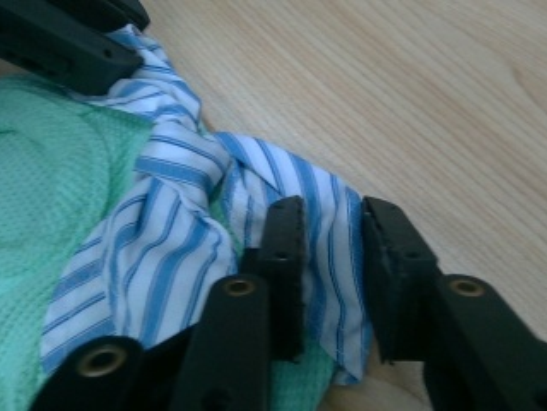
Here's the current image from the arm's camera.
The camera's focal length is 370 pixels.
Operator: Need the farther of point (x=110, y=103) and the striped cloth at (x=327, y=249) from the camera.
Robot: Point (x=110, y=103)
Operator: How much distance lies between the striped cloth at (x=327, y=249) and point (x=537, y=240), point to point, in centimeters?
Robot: 6.7 cm
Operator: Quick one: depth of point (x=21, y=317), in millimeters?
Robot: 112 mm
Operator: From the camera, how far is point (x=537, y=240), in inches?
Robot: 4.0 in
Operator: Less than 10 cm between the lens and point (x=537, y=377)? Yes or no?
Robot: Yes
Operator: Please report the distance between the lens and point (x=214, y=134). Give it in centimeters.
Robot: 10.2 cm
